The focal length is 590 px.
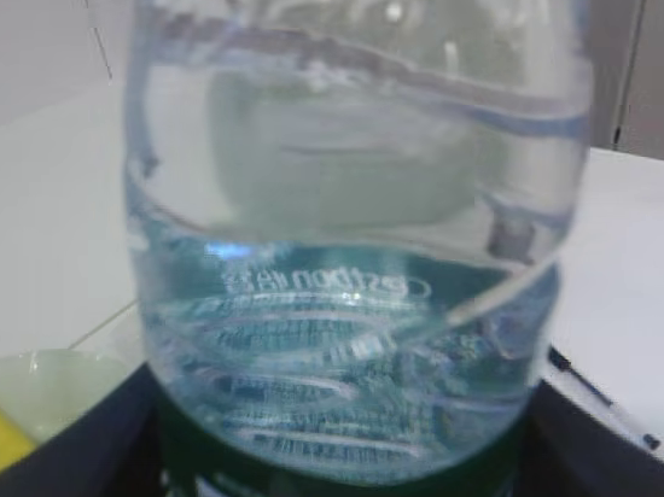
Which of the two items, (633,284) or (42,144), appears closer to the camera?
(633,284)

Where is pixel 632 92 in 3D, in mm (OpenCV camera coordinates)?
(785, -410, 1565)

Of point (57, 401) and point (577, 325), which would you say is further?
point (577, 325)

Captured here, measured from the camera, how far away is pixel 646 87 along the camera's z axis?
1.538 meters

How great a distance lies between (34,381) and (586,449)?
485 mm

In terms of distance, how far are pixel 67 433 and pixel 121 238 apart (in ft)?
2.156

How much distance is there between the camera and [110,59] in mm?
1136

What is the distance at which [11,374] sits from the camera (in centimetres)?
47.5

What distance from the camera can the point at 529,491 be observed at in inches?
3.52

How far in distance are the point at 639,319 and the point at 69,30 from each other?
1.019m

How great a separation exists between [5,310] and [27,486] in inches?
24.52

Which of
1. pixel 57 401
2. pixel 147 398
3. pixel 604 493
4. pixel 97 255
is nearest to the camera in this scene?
pixel 604 493

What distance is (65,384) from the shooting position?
473mm

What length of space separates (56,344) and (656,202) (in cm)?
64.2

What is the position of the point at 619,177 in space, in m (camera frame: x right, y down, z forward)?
(0.339, -0.084, 0.709)

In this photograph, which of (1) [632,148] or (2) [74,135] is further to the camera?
(1) [632,148]

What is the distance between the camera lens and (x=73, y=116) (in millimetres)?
1023

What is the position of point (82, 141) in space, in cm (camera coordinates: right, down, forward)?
(-39.7, -17.0, 93.6)

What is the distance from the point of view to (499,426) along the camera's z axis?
0.103m

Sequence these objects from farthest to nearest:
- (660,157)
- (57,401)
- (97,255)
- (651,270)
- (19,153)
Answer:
1. (660,157)
2. (19,153)
3. (97,255)
4. (651,270)
5. (57,401)

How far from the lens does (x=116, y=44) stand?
1.137m

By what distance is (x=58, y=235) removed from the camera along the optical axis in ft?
2.360

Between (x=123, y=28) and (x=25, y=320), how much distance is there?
2.438 ft
